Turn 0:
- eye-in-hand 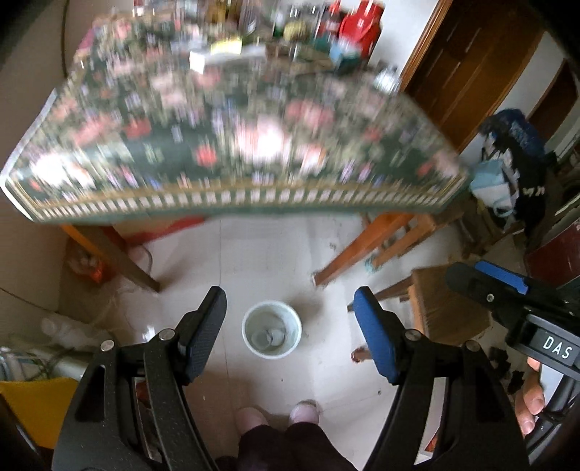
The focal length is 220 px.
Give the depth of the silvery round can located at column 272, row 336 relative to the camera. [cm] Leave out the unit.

74.9

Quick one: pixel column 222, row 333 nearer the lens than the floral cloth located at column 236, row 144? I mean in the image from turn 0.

No

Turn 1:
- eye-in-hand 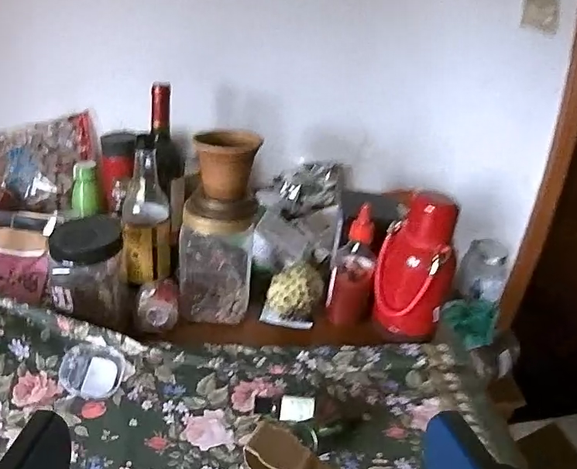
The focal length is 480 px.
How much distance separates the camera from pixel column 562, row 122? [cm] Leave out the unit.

87.4

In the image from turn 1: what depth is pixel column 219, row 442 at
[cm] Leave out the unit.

45.0

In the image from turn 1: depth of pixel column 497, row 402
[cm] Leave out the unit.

89.7

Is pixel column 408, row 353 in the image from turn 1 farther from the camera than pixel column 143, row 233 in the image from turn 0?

No

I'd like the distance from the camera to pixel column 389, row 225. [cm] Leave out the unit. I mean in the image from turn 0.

45.1

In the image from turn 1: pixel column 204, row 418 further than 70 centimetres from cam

No

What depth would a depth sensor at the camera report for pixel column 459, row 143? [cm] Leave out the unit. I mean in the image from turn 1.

89.1

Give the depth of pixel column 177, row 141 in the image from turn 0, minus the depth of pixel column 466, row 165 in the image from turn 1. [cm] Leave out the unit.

-74.6

